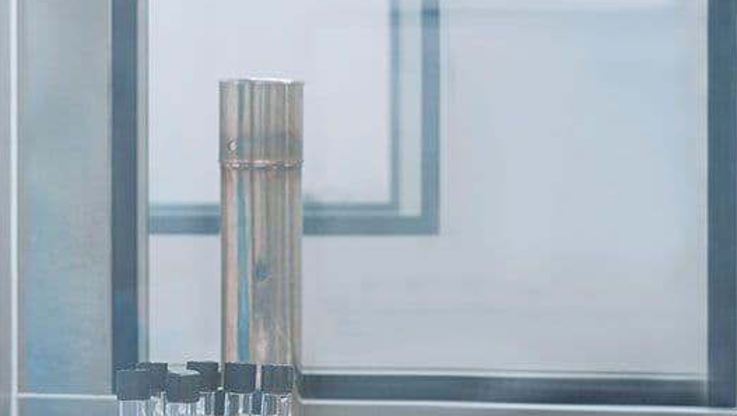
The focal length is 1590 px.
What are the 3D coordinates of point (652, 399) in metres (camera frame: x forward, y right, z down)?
(1.60, 0.28, 0.19)

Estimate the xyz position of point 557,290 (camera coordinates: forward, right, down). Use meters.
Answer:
(1.63, 0.19, 0.08)

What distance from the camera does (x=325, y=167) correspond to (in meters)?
1.63

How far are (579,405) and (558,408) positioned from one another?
21 mm

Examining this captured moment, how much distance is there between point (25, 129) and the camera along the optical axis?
1669 millimetres

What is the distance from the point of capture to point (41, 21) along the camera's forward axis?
5.47 ft

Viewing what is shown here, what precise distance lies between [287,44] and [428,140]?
0.58 ft

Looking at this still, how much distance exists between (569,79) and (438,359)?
1.02ft

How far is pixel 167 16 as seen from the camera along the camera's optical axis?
5.42ft

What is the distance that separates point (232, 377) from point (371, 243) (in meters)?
0.28

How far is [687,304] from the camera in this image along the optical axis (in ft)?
5.29

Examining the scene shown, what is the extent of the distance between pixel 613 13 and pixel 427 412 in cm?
44

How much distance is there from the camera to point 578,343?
1.62 m

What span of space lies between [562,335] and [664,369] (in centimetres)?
10

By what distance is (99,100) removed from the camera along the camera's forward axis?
166cm

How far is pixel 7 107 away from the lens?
1.68m

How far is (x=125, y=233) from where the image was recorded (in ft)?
5.41

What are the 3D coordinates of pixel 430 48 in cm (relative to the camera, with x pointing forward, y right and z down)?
(164, 6, -16)
